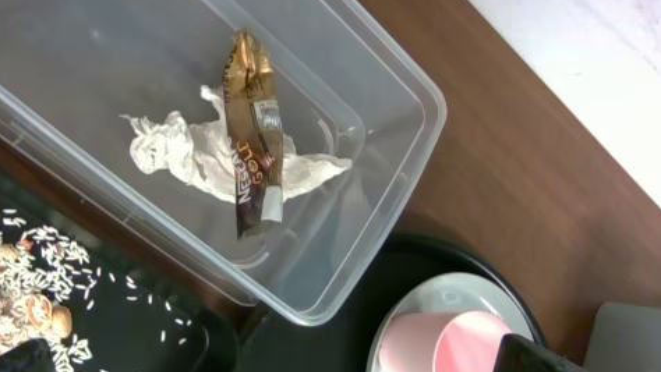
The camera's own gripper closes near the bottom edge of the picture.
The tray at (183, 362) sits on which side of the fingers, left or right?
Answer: Easy: left.
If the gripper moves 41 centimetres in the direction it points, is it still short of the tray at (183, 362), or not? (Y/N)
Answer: N
